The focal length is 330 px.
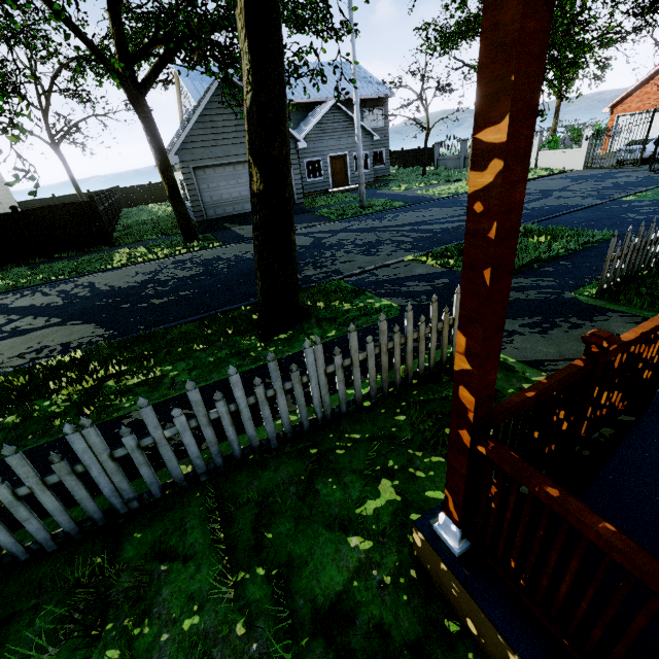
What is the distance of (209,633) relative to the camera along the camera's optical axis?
2.12 metres

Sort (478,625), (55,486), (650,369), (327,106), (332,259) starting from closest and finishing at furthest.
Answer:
1. (478,625)
2. (650,369)
3. (55,486)
4. (332,259)
5. (327,106)

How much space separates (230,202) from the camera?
56.6ft

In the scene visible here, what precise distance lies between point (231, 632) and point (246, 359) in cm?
350

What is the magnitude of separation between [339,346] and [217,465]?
2562 mm

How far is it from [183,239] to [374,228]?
816cm

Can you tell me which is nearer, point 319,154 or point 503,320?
point 503,320

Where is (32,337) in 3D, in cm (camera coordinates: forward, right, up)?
(729, -658, -17)

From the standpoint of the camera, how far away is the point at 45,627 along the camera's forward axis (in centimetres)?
228

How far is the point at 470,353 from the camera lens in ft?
4.63

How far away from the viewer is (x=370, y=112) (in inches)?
1056

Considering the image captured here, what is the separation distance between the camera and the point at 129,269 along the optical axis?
11.8 metres

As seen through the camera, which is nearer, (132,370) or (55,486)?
(55,486)

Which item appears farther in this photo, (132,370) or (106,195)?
(106,195)

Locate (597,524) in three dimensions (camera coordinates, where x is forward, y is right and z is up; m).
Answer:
(1.19, 0.97, -0.70)

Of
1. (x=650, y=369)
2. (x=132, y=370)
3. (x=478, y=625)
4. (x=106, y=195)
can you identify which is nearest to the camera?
(x=478, y=625)

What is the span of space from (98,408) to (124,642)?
10.4ft

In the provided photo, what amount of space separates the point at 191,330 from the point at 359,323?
11.3 feet

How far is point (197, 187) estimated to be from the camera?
53.1 ft

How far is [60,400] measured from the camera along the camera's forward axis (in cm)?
487

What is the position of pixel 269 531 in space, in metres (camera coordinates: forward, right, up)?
(2.68, -0.49, -1.65)

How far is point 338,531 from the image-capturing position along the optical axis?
8.54ft

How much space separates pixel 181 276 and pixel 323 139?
17.8 meters
